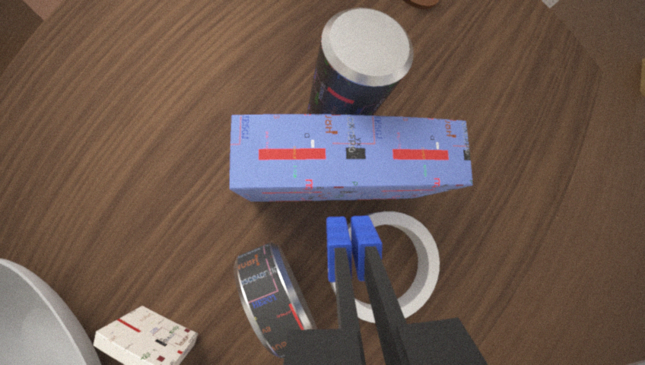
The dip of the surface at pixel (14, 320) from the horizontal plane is 31 degrees.
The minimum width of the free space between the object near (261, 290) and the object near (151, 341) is 71 mm.
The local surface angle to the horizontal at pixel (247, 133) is 0 degrees.
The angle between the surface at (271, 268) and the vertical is 49 degrees.
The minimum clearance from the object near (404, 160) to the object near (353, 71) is 7 mm.
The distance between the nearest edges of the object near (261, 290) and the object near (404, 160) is 33 mm.
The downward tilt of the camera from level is 80 degrees.
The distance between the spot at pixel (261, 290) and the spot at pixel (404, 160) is 118 mm.
